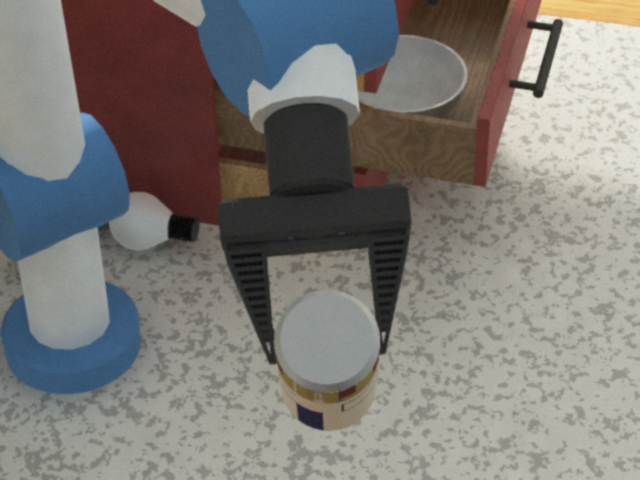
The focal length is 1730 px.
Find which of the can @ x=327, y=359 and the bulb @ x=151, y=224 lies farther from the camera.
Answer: The bulb.
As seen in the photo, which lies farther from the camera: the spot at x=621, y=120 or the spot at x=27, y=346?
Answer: The spot at x=621, y=120.
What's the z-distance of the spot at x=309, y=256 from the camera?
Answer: 1.73 m.
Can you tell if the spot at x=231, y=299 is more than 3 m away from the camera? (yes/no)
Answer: No.
